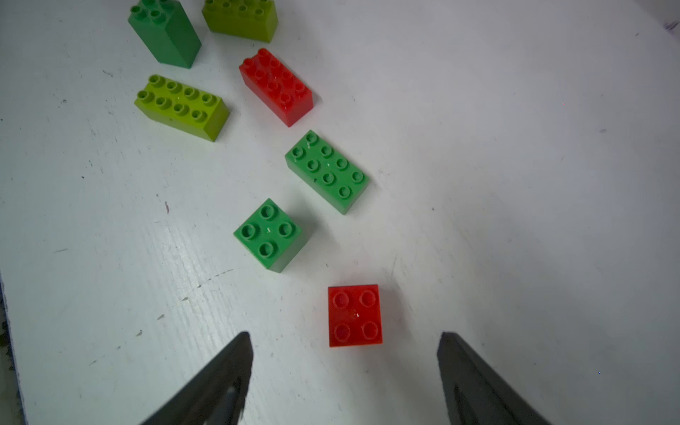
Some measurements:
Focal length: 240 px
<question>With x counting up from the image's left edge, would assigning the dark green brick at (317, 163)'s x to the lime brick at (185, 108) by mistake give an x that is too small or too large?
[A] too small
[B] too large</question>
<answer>[B]</answer>
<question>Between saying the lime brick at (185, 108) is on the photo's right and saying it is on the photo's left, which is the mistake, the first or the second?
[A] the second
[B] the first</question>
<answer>[B]</answer>
